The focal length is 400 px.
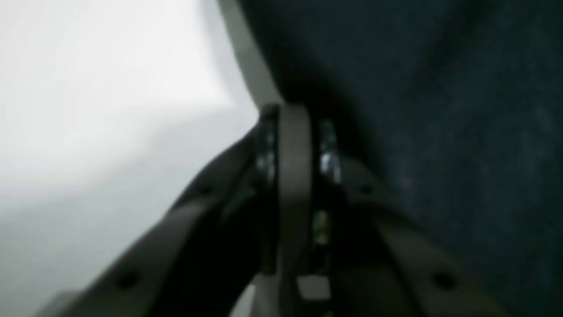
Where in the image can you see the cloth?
(508,86)

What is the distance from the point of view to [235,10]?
11.9cm

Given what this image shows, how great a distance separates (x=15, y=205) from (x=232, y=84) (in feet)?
0.226

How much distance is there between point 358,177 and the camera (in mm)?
93

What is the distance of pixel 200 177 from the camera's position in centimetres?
9.3

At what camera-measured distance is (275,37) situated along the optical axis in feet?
0.380

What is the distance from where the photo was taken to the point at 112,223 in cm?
11.4

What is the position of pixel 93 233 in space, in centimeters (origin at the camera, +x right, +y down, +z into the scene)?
(-5.2, 2.1, 11.3)

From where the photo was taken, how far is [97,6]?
116 mm

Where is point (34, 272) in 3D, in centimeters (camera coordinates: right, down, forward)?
(-6.7, 3.1, 11.1)

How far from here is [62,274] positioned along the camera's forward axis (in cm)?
11.2

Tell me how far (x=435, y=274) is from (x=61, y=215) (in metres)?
0.098

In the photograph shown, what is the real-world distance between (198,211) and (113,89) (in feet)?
0.181

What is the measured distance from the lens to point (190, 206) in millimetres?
83
